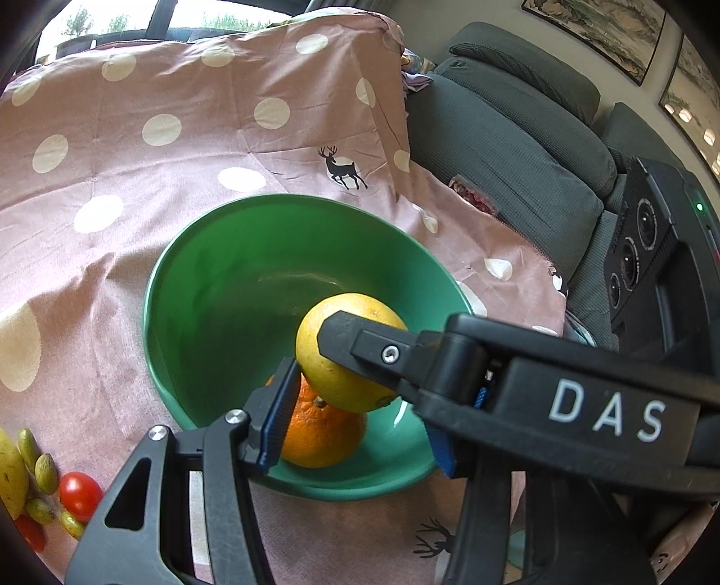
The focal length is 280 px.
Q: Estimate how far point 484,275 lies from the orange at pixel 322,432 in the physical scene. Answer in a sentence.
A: The Euclidean distance from the orange at pixel 322,432 to point 484,275 measures 0.420 metres.
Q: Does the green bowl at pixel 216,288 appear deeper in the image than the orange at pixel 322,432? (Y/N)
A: Y
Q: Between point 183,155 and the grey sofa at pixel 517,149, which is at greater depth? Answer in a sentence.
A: Depth comparison of point 183,155 and the grey sofa at pixel 517,149: the farther is the grey sofa at pixel 517,149.
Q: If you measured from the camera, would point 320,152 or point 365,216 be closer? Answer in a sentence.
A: Of point 365,216 and point 320,152, the one nearer the lens is point 365,216.
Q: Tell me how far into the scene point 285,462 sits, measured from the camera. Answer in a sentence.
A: The distance between the lens and point 285,462 is 0.132 metres.
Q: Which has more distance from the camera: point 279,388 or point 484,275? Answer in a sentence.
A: Of the pair point 484,275 and point 279,388, the one farther out is point 484,275.
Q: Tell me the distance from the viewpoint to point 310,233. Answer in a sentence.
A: The camera depth at point 310,233 is 0.221 metres.
